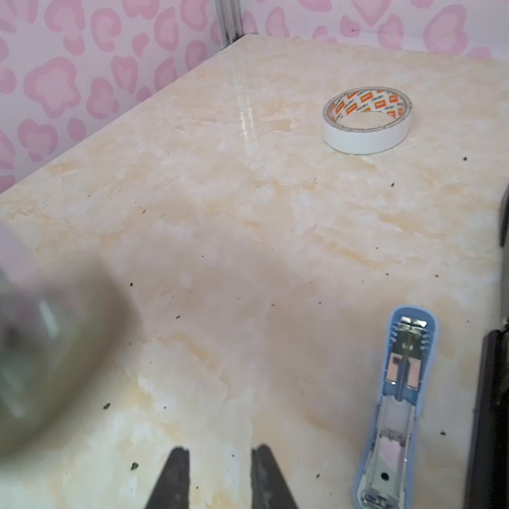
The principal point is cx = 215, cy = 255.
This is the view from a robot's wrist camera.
> Relative to the gripper's fingertips, what are the x, y and z of the blue stapler? Camera axes x right, y down, z forward; units mm.
[88, 58, 90]
> Express the tape roll's location in a fingertip-centered frame whose axes match the camera (x right, y down, z forward). Units: mm.
[173, -230, 324]
